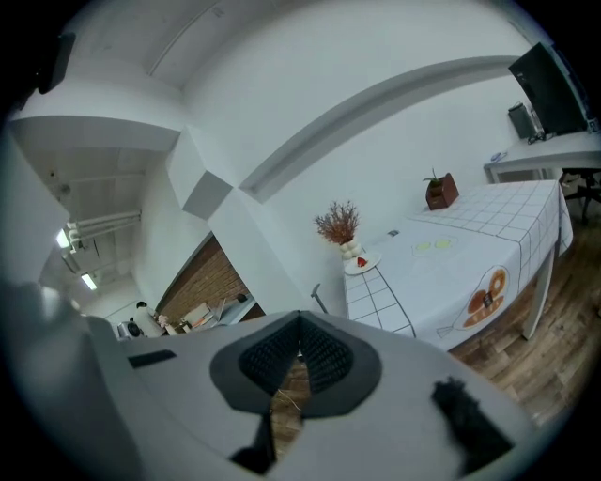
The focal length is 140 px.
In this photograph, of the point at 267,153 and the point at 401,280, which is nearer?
the point at 401,280

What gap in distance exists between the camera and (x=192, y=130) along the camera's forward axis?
695 mm

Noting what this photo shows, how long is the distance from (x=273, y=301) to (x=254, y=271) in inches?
10.01

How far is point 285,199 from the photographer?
3.039ft

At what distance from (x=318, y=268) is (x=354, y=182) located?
607mm

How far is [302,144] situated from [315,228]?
550 mm

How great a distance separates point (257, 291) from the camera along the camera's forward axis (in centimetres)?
97.7

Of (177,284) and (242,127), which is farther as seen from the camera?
(177,284)

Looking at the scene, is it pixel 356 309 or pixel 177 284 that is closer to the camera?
pixel 356 309

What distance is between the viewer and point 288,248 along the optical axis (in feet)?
3.309

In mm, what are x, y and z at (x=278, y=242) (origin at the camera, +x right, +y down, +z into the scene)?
(-161, 25, 936)

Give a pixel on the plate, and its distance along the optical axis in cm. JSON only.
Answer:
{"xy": [374, 258], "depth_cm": 49.8}

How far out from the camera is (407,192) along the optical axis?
0.701 metres

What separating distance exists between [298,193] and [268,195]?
0.222 metres

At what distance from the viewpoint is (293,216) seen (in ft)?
3.086

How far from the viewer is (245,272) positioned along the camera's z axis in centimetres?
96.8

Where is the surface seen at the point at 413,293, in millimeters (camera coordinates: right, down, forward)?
(233, 115, 242)

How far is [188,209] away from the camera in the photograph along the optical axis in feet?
2.729
